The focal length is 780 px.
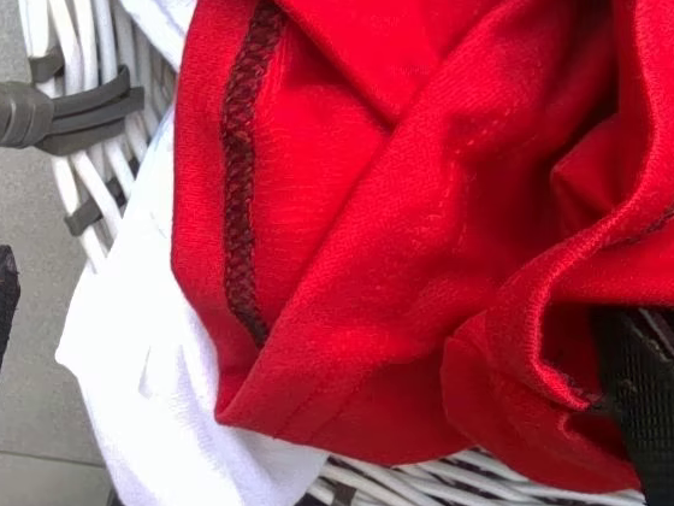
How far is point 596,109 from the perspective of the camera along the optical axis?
0.146 meters

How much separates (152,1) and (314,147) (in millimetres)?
65

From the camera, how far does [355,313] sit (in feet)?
0.501

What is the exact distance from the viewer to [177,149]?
0.158 m

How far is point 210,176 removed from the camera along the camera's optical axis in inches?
6.11

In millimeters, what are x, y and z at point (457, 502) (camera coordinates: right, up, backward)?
(39, -83, -261)

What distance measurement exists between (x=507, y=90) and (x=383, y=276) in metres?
0.039

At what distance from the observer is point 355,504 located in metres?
0.246

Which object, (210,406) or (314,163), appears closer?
(314,163)

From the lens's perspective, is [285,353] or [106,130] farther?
[106,130]

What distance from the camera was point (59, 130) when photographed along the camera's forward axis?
17.9cm

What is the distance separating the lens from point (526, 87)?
14.3 cm

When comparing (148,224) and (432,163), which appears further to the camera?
(148,224)

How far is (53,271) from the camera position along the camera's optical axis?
0.581 metres

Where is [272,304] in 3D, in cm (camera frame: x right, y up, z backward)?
(-1.4, -1.0, -15.8)

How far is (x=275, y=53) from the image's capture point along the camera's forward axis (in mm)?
143

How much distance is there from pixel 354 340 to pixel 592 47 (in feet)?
0.220

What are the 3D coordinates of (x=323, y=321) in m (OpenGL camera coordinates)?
(-0.003, -0.013, -0.153)

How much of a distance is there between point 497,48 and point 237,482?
0.131 m

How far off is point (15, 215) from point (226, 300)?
0.449 metres
